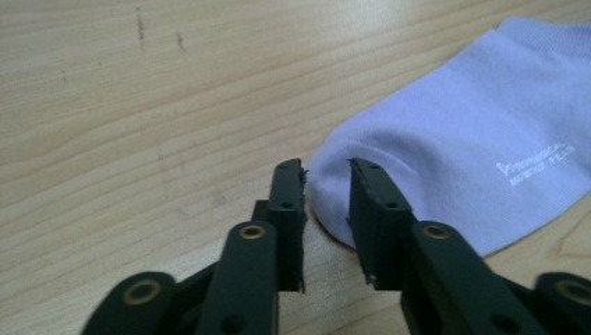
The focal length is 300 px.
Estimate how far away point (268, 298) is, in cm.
5.3
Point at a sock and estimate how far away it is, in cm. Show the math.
Position in the image: (477, 138)
Opposite edges: (426, 77), (525, 234)
Span in pixels = sqrt((525 - 426)**2 + (234 - 77)**2) = 186 px
Real span ~ 8.0 cm
Depth = focal length * real span / span in pixels = 300 * 8.0 / 186 = 12.9 cm
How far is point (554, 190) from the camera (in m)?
0.119
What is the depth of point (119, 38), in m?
0.168
